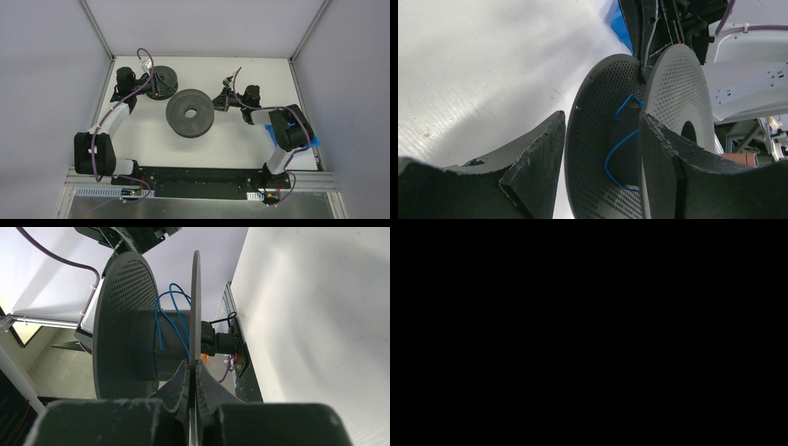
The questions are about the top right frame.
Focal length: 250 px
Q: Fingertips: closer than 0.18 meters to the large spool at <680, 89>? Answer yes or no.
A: yes
